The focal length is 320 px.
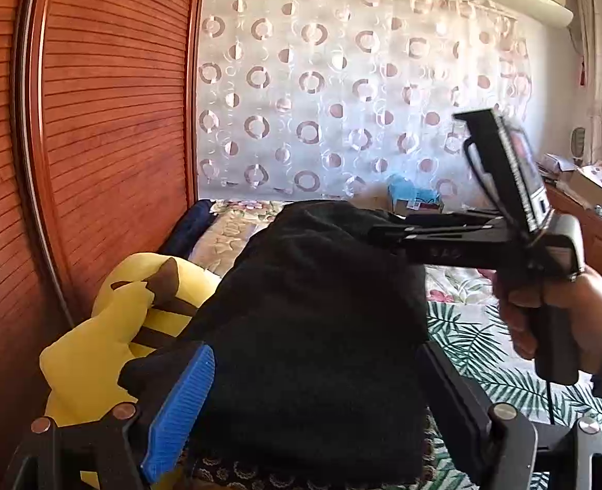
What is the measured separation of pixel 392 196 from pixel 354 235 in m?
1.698

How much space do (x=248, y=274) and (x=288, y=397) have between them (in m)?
0.103

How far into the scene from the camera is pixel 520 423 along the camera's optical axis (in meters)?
0.060

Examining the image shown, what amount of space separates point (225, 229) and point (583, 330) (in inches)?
37.92

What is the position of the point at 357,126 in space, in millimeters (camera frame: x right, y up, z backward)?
(327, 705, -1800)

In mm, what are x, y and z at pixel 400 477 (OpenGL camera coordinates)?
(51, -119, -129)

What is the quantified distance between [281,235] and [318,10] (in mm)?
1836

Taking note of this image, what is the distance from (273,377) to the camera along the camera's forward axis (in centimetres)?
15.1

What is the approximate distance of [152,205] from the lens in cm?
79.4

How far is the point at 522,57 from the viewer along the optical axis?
1.458 meters

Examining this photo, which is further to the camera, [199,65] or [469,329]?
[199,65]

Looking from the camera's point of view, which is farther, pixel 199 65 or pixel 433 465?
pixel 199 65

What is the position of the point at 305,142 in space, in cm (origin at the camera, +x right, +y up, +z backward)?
(2.3, 60.9, -186.0)

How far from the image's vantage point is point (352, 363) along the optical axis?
16.5cm

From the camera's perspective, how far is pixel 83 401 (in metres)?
0.233

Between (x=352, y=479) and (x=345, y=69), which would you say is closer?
(x=352, y=479)

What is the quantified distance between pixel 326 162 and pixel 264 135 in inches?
15.97

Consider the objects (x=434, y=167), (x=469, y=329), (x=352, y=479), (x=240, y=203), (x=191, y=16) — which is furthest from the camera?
(x=434, y=167)

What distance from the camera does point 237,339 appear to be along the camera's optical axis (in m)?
0.169

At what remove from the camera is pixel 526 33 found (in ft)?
4.525

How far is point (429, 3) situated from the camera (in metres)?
1.411

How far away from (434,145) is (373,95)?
48.3 centimetres

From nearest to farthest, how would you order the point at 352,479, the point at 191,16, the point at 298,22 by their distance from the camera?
the point at 352,479
the point at 191,16
the point at 298,22
